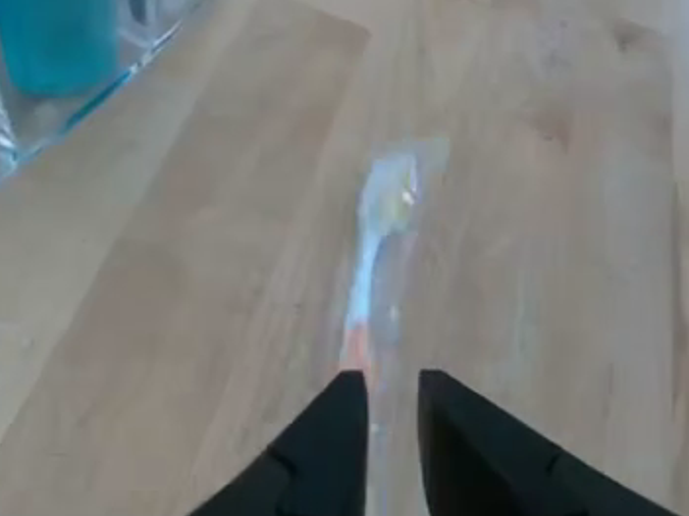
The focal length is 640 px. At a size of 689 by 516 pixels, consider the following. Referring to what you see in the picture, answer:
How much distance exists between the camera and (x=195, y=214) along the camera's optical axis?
0.20 meters

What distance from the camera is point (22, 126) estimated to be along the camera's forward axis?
20.3 centimetres

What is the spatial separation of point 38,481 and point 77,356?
0.111ft

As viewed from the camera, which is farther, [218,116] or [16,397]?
[218,116]

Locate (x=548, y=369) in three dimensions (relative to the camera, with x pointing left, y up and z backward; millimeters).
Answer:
(-66, -36, -206)

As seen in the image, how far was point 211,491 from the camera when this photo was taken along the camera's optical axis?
0.532 feet

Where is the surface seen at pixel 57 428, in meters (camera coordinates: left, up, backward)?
(0.074, -0.044, -0.161)

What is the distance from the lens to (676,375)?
0.22 m

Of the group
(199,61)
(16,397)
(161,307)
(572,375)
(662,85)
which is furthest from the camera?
(662,85)

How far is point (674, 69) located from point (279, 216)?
21.7 centimetres

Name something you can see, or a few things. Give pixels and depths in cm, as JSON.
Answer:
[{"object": "pink-white toothbrush", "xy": [379, 244], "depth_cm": 21.5}]

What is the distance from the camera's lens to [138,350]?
176 mm

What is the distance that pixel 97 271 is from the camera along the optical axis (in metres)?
0.18

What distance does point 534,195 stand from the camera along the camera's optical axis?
0.24 meters

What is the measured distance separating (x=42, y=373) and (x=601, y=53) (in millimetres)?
272

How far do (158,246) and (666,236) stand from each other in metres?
0.19

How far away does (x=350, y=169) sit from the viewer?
0.750ft

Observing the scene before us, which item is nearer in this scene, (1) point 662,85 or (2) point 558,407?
(2) point 558,407
